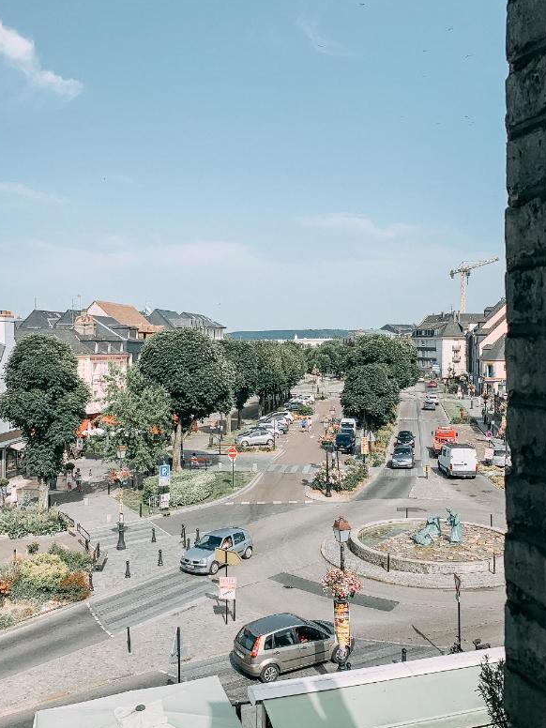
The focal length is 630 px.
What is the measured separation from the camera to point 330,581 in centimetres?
1710

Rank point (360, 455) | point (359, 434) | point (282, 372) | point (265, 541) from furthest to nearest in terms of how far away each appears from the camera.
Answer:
point (282, 372)
point (359, 434)
point (360, 455)
point (265, 541)

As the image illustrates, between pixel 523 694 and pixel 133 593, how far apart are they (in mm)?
21068

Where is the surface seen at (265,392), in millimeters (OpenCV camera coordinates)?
(-942, 3316, 73285)

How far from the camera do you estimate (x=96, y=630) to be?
19.4 metres

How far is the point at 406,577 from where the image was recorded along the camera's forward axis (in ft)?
75.2

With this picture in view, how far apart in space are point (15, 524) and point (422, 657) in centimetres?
2125

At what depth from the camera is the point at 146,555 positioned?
1049 inches

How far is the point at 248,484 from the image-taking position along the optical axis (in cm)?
4021

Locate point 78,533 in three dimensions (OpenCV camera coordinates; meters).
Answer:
(-9.17, 7.98, 29.69)

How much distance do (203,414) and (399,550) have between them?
22.4 m

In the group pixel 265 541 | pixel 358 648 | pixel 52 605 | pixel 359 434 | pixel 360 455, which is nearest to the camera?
pixel 358 648

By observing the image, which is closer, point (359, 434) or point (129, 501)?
point (129, 501)

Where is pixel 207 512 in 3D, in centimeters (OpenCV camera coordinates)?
(-351, 798, 3398)

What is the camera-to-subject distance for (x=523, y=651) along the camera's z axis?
11.0ft

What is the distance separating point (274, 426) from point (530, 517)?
5519cm

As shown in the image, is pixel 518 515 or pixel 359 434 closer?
pixel 518 515

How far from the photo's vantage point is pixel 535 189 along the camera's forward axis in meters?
3.21

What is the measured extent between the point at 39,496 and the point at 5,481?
5483 mm

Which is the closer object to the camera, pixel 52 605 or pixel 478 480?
pixel 52 605

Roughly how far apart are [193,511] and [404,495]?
1193cm

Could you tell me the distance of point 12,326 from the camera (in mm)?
43376

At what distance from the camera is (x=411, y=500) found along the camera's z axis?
3497cm
